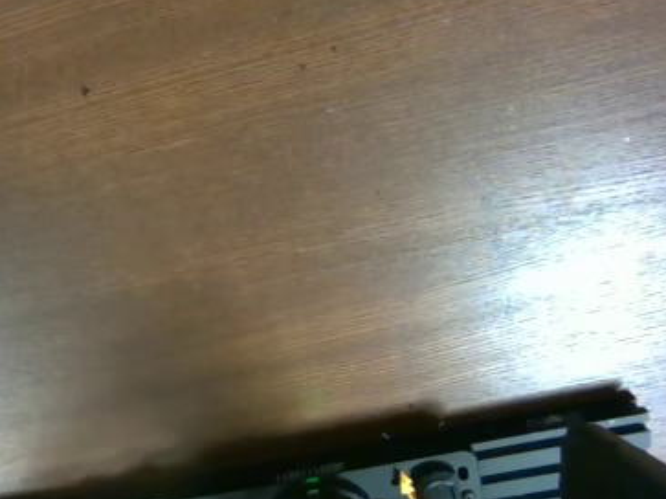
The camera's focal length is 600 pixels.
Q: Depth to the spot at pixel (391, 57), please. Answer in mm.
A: 312
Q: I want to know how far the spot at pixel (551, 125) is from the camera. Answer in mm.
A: 333
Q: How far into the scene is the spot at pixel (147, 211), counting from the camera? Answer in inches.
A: 13
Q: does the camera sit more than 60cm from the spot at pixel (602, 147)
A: no
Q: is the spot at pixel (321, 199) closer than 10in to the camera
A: no
